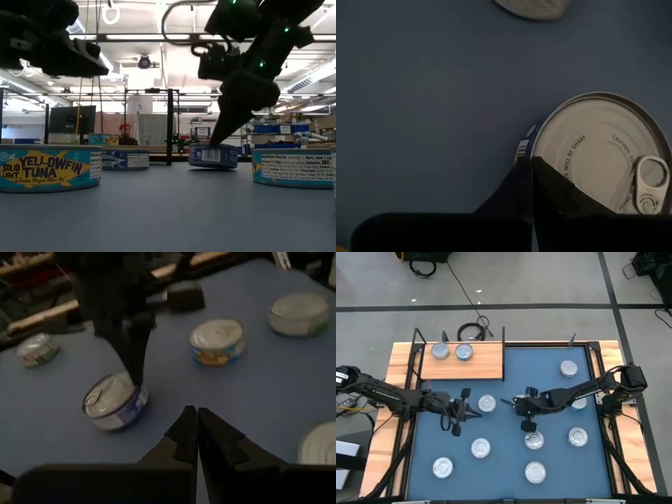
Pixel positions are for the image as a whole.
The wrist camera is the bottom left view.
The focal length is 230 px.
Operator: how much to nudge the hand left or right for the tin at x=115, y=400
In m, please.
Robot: Roughly 0.091 m to the left.
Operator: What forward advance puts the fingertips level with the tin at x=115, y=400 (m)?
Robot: 0.162 m along the approach axis.
